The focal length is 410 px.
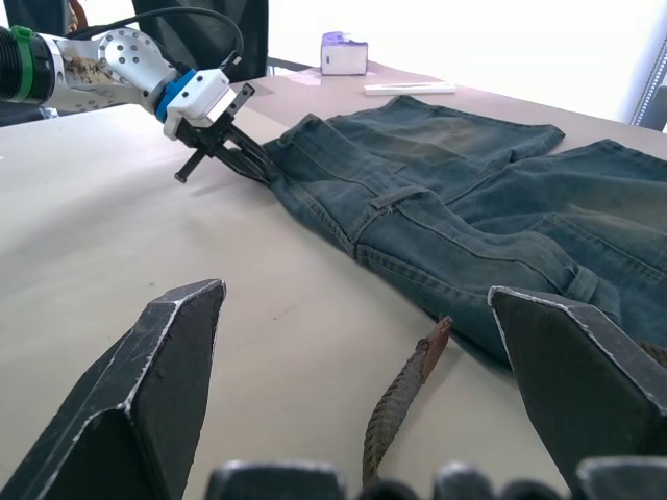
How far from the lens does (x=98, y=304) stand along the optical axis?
0.962ft

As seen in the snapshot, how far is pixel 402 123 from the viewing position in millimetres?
605

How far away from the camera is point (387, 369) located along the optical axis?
9.67 inches

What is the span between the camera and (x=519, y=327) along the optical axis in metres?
0.09

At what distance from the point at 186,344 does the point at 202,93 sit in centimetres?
34.3

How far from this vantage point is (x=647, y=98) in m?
0.76

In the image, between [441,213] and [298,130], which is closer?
[441,213]

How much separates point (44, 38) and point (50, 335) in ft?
0.84

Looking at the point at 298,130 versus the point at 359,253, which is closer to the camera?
the point at 359,253

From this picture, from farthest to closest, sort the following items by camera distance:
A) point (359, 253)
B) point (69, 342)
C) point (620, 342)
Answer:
point (359, 253) → point (69, 342) → point (620, 342)

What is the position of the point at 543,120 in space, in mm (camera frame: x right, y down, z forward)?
(322, -193, 625)

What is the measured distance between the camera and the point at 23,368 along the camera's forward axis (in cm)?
24.8

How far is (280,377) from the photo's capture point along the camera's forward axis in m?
0.24

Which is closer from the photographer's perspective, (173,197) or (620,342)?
(620,342)

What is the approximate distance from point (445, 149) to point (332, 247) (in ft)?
0.77

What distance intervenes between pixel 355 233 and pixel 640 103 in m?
0.76

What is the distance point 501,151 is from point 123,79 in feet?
1.41

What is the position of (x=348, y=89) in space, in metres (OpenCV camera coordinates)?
(0.028, -0.299, 0.781)

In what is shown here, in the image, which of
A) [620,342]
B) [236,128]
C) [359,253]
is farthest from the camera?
[236,128]

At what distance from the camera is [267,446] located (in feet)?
0.67

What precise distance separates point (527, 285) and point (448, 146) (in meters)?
0.31

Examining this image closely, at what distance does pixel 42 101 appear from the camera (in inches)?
13.97

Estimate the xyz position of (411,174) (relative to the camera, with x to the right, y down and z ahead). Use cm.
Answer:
(8.6, -7.9, 45.7)
